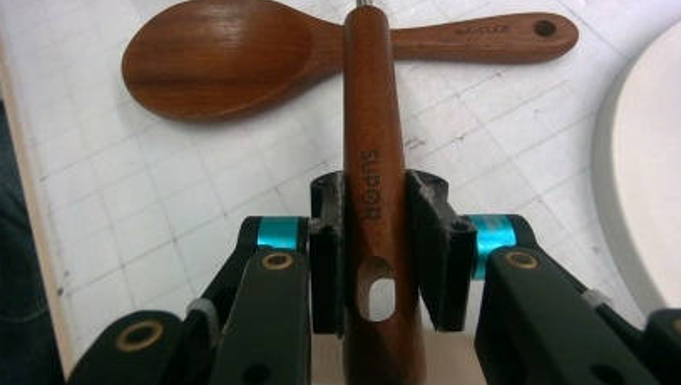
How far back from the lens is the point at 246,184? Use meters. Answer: 0.161 m
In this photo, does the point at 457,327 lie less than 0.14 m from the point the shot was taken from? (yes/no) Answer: yes
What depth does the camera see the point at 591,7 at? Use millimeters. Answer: 186 mm
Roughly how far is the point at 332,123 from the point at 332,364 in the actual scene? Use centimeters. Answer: 10.2 cm
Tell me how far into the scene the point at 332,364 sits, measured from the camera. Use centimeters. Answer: 11.8 cm
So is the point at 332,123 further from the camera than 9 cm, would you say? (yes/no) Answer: yes
